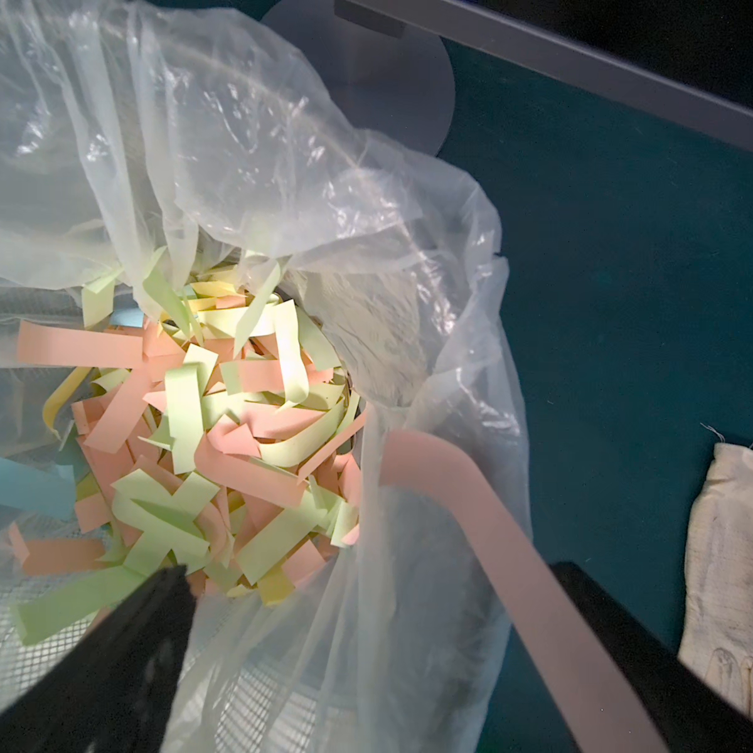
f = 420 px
To be level with the pale pink paper sticky note @ (108,435), the gripper must still advance 0.15 m.
The TCP must translate sideways to align with the pale pink paper sticky note @ (108,435), by 0.16 m to the left.
The left-right offset of the long pink strip @ (314,461) with respect to the end effector is 0.03 m to the left.
The remaining forward travel before the fingers are even with the long pink strip @ (314,461) is 0.15 m.
